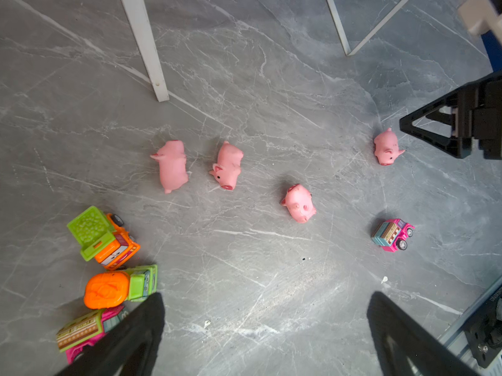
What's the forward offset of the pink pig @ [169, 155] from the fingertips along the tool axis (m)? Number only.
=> 0.133
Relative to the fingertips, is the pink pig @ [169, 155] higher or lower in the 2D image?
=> higher
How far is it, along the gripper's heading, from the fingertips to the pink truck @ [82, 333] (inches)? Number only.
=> 1.7
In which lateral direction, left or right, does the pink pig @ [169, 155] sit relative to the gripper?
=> left
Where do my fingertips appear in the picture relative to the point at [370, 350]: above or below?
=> above
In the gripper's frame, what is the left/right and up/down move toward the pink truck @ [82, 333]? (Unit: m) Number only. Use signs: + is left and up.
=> 0.149, -0.090
